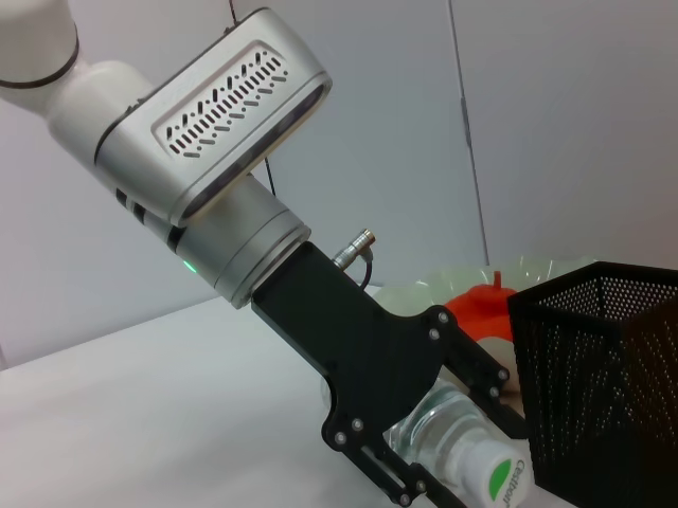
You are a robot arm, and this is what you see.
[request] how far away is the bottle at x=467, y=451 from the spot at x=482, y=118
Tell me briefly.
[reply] Around 15.4 inches.
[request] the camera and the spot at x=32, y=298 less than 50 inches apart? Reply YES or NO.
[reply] YES
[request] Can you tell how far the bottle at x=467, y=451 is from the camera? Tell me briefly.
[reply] About 11.5 inches from the camera.
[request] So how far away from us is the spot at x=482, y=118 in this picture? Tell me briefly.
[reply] It's about 24.0 inches away.
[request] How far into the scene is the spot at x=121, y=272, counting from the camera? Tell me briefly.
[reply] I'd say 33.8 inches.
